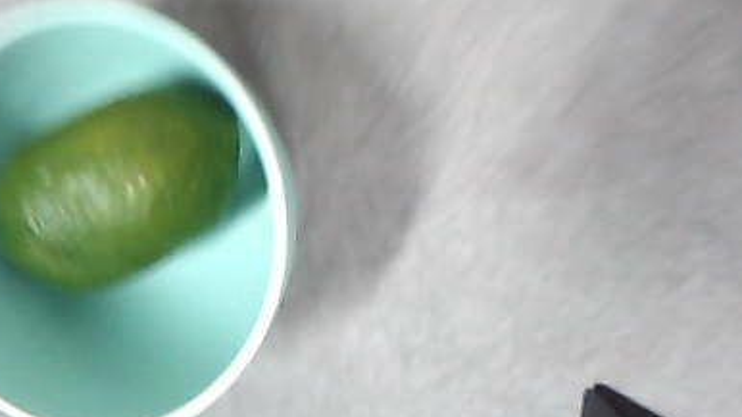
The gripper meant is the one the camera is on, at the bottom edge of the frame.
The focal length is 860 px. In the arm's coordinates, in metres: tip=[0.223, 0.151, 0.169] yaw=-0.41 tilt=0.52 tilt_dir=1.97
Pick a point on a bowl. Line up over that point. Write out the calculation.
Bowl: pixel (93, 385)
Where the gripper would land: (449, 299)
Offset right in the image ≈ -0.095 m
Offset up in the image ≈ -0.026 m
Image right, in the arm's axes = (cos(yaw), sin(yaw)) = (cos(-0.41), sin(-0.41)) = (0.917, -0.399)
Image up, in the arm's axes = (-sin(yaw), cos(yaw)) = (0.399, 0.917)
Move = offset right × image right + offset up × image up = -0.095 × (0.917, -0.399) + (-0.026) × (0.399, 0.917) = (-0.097, 0.014) m
New position = tip + move = (0.223, 0.151) + (-0.097, 0.014) = (0.126, 0.165) m
Distance to move = √((-0.097)² + 0.014²) = 0.098 m
Lined up before moving (within 0.02 m)? 0.098 ≥ 0.02, so no
